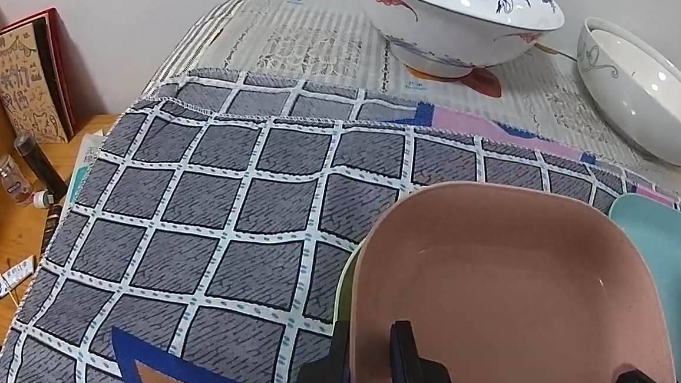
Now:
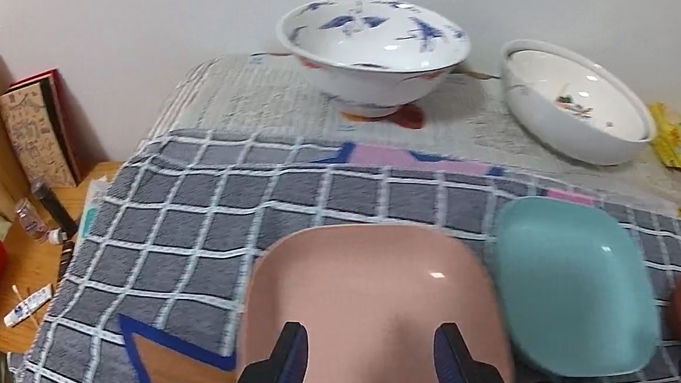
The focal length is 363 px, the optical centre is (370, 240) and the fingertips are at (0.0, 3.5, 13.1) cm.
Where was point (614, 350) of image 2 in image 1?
out of view
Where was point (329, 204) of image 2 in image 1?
[416, 177]
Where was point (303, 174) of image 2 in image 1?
[376, 135]
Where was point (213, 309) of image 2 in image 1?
[259, 323]
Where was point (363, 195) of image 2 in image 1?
[458, 169]
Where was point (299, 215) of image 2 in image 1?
[379, 188]
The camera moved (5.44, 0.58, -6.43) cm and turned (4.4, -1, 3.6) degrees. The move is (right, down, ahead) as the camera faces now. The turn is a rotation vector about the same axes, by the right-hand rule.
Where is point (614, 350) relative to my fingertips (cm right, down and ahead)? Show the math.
Same point in image 1: out of view, so can't triangulate
Estimated depth ≈ 21.3 cm
Right of the camera ≈ 17.9 cm
Down from the camera ≈ 8.0 cm
Offset = (right, down, depth) - fingertips = (17.9, 8.0, 21.3) - (0.0, 3.5, 13.1) = (17.9, 4.5, 8.2) cm
Would closing now pinch that exact spot? no
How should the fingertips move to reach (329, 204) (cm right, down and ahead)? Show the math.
Same point in image 1: (416, 177)
Lens distortion: small
Corrected for the turn = (416, 177) rotated by (-4.4, 1, -3.6) degrees = (419, 202)
Parallax in x = 419 - 329 = 90 px
Pixels from centre = 419 - 370 = 49 px
Depth = (focal length · move right - pixels from centre · move ahead) / parallax = (363 · 5.44 - 49 · (-6.43)) / 90 = (1974.72 - (-315.07)) / 90 = 2289.79 / 90 = 25.4 cm
Right of the camera = (x - centre x) · depth / focal length = (329 - 370) · 25.4 / 363 = -2.9 cm
Down from the camera = (y - centre y) · depth / focal length = (204 - 240) · 25.4 / 363 = -2.5 cm
Offset = (right, down, depth) - fingertips = (-2.9, -2.5, 25.4) - (0.0, 3.5, 13.1) = (-2.9, -6.0, 12.3) cm
Would closing now pinch that exact spot? no
